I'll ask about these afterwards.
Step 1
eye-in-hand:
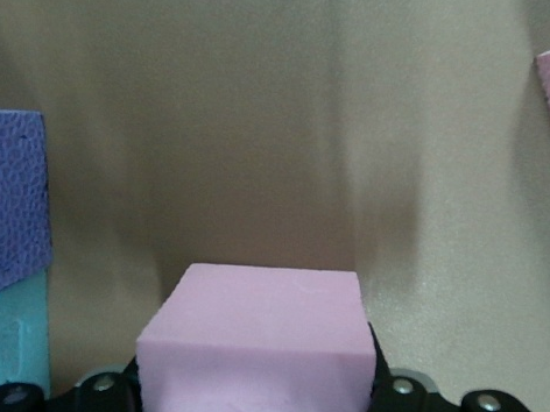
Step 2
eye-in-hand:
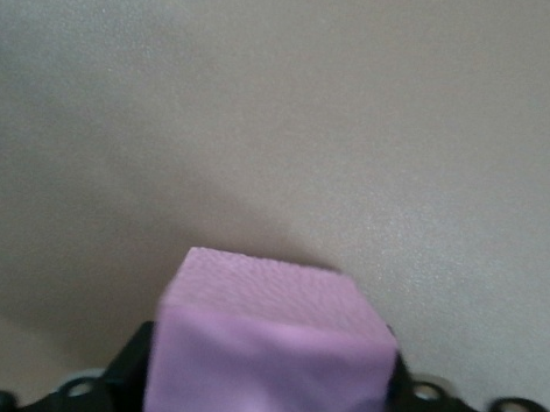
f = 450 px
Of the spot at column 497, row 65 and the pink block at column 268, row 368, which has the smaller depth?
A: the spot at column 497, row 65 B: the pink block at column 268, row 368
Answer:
B
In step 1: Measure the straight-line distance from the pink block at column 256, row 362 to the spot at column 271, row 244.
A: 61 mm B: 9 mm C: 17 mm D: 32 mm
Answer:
A
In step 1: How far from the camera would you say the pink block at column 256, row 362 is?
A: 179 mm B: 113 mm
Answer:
B
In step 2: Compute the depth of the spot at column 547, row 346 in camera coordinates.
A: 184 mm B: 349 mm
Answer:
A
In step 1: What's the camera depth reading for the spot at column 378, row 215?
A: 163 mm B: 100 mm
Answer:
A
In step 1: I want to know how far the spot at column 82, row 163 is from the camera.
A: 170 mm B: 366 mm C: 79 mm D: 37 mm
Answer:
A
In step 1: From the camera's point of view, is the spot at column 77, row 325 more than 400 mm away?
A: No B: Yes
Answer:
A
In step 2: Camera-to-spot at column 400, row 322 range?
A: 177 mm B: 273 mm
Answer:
A
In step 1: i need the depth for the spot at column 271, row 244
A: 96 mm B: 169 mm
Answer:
B
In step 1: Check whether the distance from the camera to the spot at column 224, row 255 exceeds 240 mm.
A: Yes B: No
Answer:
B
